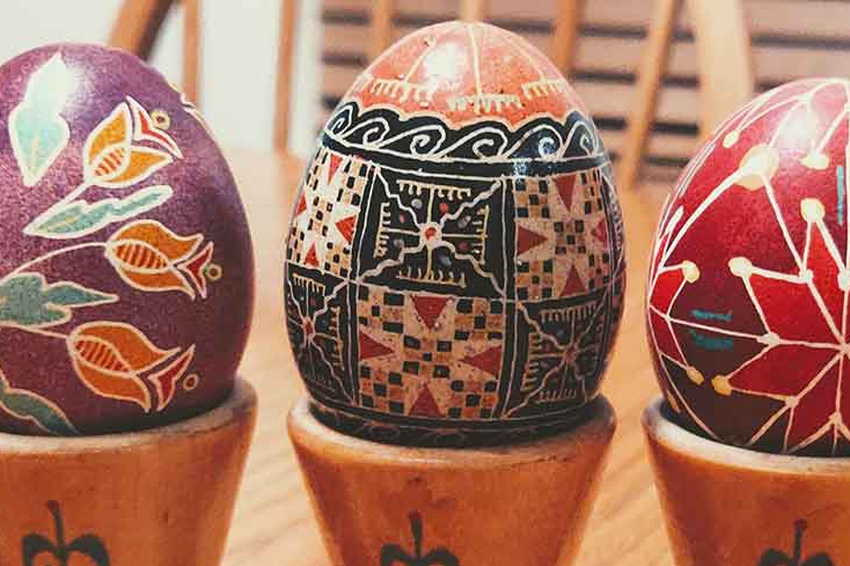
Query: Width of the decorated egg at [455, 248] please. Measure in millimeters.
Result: Maybe 43 millimeters.
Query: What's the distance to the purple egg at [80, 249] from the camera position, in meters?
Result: The camera is 0.281 meters from the purple egg at [80, 249].
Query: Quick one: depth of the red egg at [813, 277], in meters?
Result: 0.281 meters.
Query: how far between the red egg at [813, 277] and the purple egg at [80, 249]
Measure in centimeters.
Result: Looks like 9.2 centimeters.
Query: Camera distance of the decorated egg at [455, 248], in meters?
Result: Depth: 0.281 meters.
